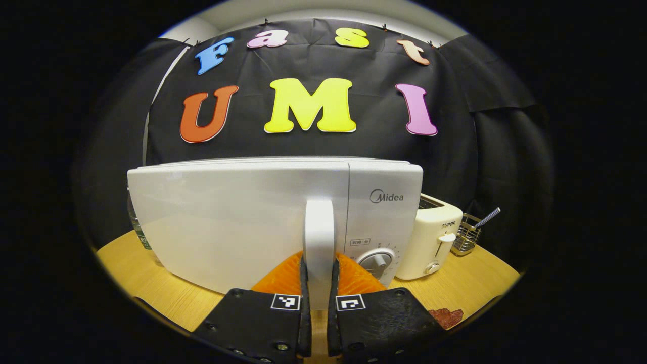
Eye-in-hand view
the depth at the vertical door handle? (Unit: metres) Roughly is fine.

approx. 0.10 m

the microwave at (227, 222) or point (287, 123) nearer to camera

the microwave at (227, 222)

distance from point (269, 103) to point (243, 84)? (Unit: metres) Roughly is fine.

approx. 0.20 m

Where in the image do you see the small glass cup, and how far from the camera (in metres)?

not visible

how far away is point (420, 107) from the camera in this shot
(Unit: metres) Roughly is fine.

approx. 0.53 m

